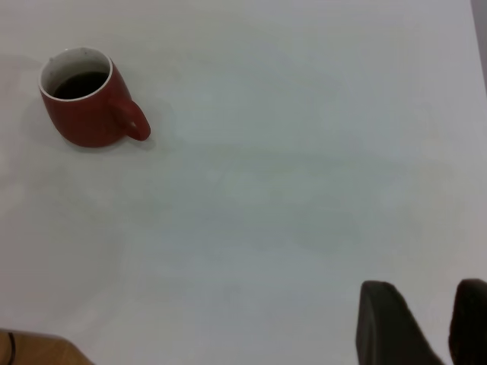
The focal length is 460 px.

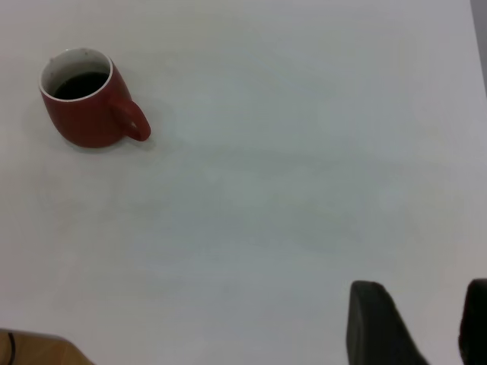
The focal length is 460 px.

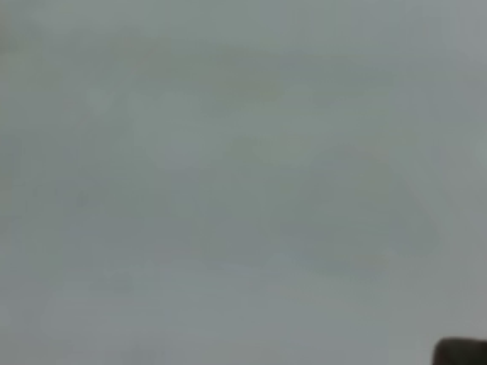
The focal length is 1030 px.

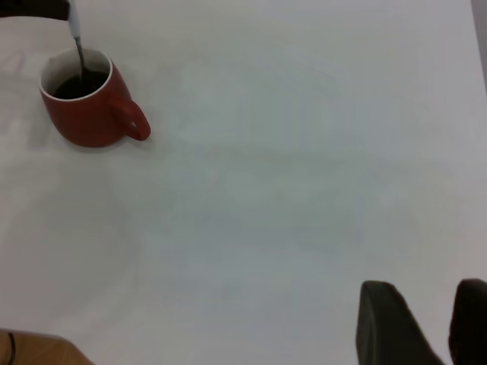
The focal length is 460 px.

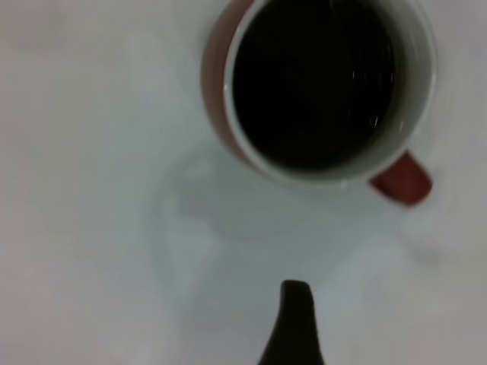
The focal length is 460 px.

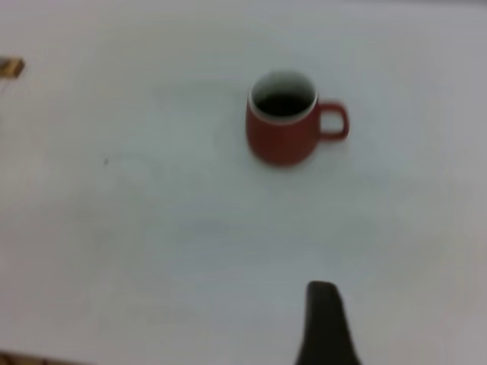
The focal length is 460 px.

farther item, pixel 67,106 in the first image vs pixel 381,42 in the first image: pixel 381,42 in the first image
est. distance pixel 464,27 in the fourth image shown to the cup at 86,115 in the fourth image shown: 55.4 cm
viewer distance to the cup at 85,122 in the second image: 52.9 cm
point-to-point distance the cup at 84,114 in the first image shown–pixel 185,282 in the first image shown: 21.6 cm
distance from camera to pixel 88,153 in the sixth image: 62.6 cm
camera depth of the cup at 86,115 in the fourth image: 51.8 cm
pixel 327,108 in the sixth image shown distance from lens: 56.6 cm
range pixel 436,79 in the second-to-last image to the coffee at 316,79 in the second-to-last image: 8.2 cm
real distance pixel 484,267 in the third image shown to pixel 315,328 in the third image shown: 9.3 cm
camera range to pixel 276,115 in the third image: 56.2 cm
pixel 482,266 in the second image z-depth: 51.3 cm
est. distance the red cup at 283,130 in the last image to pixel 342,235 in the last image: 14.5 cm
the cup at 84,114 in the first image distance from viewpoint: 51.5 cm
